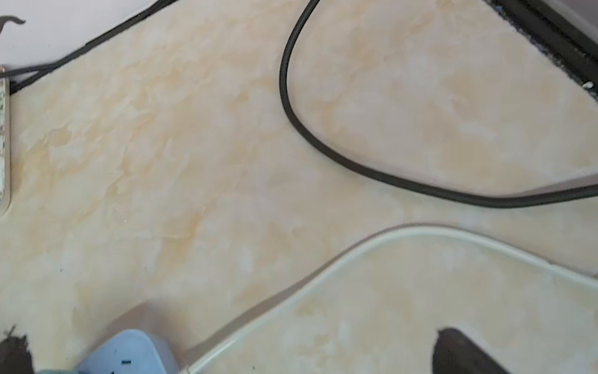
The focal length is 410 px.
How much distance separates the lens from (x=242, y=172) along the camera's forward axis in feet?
1.183

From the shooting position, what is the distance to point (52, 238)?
0.371m

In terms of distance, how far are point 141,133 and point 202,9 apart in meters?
0.158

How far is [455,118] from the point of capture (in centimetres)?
34.3

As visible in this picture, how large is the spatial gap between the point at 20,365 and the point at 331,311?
0.236 m

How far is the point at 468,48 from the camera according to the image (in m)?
0.363

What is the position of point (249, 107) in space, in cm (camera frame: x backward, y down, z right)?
(-38.4, -7.1, -4.8)

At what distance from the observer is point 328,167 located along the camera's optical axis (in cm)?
34.8

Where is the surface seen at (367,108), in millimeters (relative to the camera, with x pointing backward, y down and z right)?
(-360, -64, 56)

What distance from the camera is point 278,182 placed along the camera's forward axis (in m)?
0.350

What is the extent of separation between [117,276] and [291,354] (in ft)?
0.521

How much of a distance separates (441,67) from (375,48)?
58 millimetres

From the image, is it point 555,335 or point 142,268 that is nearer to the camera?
point 555,335

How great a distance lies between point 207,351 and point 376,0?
1.080ft

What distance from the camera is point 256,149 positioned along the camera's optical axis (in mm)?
366

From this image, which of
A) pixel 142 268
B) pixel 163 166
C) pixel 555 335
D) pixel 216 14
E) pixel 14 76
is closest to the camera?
pixel 555 335

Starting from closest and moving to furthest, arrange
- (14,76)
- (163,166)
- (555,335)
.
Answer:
1. (555,335)
2. (163,166)
3. (14,76)

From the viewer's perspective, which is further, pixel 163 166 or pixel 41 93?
pixel 41 93

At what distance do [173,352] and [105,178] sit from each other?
0.171 m

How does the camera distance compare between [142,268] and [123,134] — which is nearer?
[142,268]

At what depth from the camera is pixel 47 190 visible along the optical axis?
1.290ft

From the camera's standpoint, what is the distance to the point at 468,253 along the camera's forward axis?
1.003ft

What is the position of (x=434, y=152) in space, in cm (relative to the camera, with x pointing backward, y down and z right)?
(-33.5, -2.7, 10.0)
